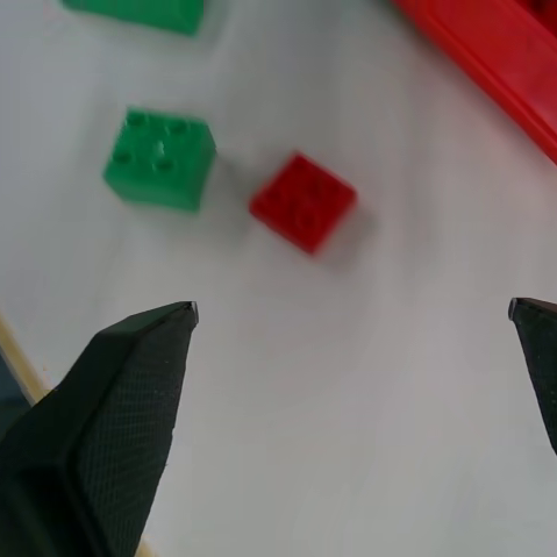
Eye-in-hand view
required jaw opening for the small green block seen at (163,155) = 0.04 meters
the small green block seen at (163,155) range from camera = 0.17 meters
